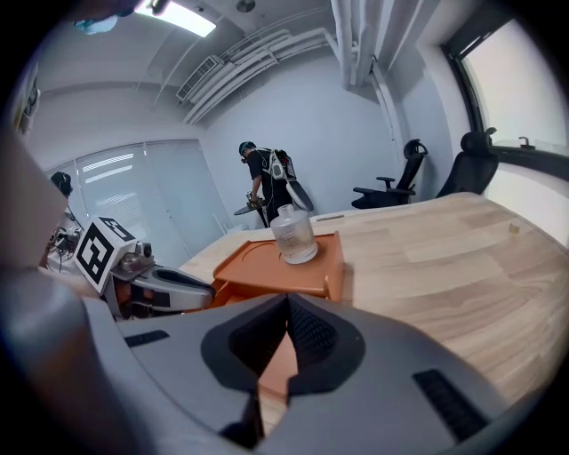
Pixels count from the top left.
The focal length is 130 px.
### What's the z-distance of the jar at column 292, row 235 from the camera in meters?
0.21 m

### What depth does the camera see the spot at pixel column 365, row 251 at in meters?
0.29 m

### Determine whether the spot at pixel column 299, row 131 is positioned at a distance of less than 1.1 m from the camera.
No

### What's the distance from my viewpoint to the spot at pixel column 303, row 130 in meters?
1.69 m

### Which of the spot at pixel column 174, row 200 and the spot at pixel column 395, row 165 is at the front, depth-wise?
The spot at pixel column 395, row 165

### Quick one: how much further out is the spot at pixel column 221, row 138 than the spot at pixel column 207, row 267 in meters?
1.61 m

